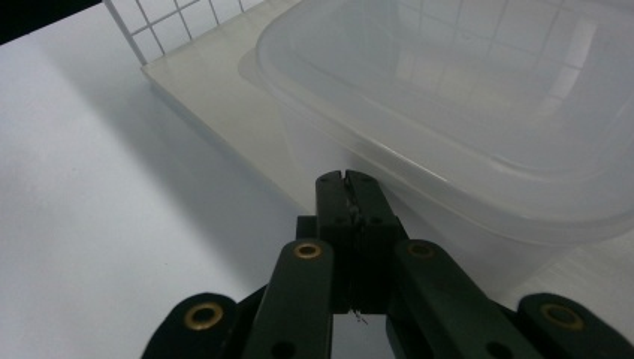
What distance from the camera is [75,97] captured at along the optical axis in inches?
9.52

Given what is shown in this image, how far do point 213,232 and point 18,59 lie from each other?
0.882ft

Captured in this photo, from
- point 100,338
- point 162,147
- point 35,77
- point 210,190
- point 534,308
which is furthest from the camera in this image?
point 35,77

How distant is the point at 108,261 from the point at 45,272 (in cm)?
3.2

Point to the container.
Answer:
(465, 97)

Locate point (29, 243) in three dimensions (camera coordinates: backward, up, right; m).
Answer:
(-0.173, -0.034, -0.154)

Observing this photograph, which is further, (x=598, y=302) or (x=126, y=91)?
(x=126, y=91)

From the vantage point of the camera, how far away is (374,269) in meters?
0.077

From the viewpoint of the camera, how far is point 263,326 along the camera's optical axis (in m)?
0.050

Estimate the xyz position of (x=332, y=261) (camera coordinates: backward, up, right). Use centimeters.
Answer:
(-6.8, -1.7, 0.3)

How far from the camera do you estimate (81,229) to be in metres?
0.174

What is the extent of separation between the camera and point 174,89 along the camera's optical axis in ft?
0.697

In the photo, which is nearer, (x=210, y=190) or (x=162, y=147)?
(x=210, y=190)

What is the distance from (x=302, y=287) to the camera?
6.0cm

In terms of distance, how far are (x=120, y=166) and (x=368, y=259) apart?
0.181 meters

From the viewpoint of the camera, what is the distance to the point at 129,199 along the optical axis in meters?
0.183

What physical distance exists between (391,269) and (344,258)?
11mm

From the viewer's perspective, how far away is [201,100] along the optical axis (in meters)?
0.202
